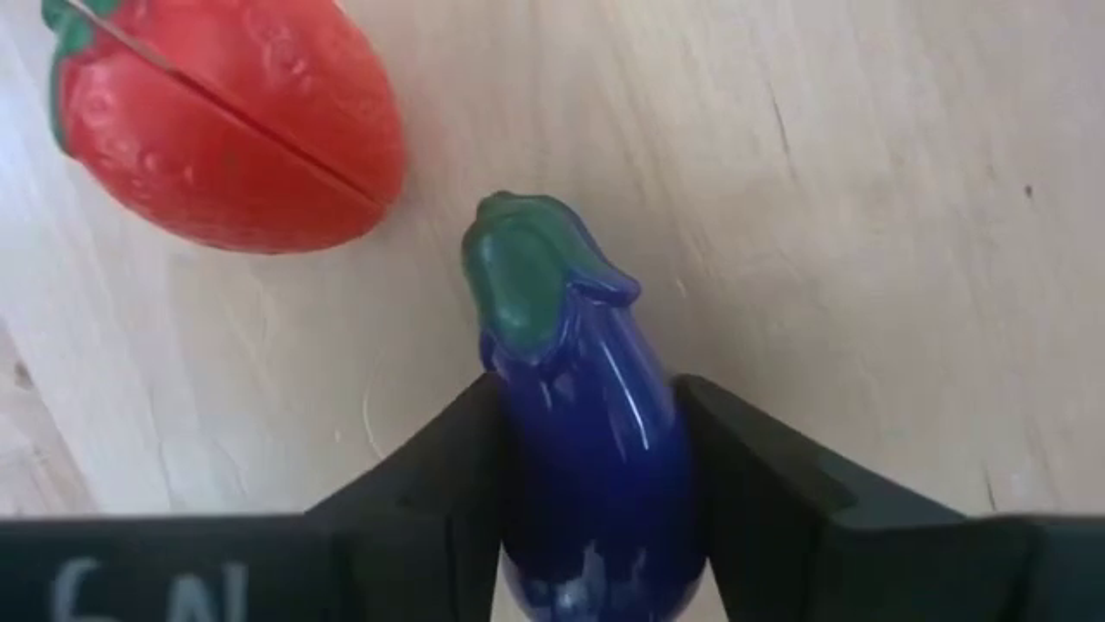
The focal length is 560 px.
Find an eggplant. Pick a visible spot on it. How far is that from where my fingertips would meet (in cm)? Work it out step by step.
Where the fingertips would meet: at (605, 404), depth ≈ 10.9 cm
Eggplant: at (587, 434), depth ≈ 7.8 cm
Ahead = object depth - fingertip depth = 7.8 - 10.9 = -3.1 cm
Right of the fingertips ≈ -0.5 cm
Down from the fingertips ≈ -0.1 cm
Distance = sqrt(ahead^2 + right^2 + down^2) = sqrt((-3.1)^2 + (-0.5)^2 + (-0.1)^2) = 3.1 cm
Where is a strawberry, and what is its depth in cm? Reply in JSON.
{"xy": [227, 128], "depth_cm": 6.5}
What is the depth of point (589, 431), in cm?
7.8
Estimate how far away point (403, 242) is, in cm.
9.5
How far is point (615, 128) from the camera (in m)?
0.09
